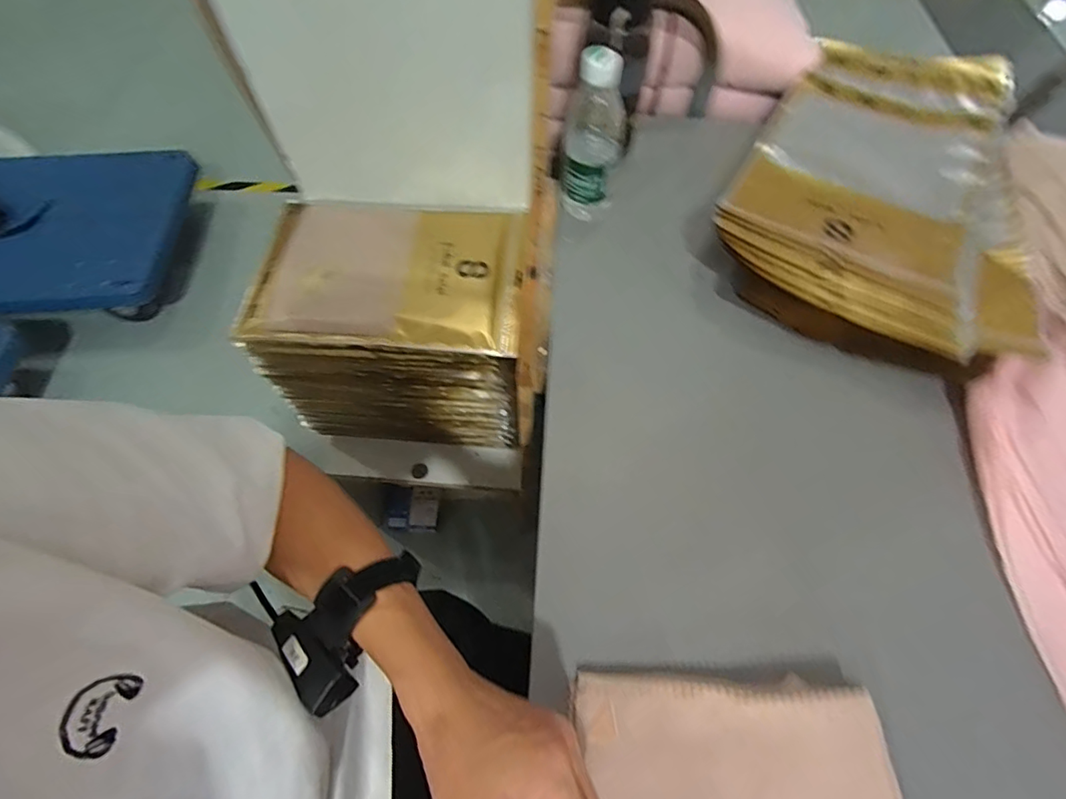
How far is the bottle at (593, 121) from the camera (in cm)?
55.2
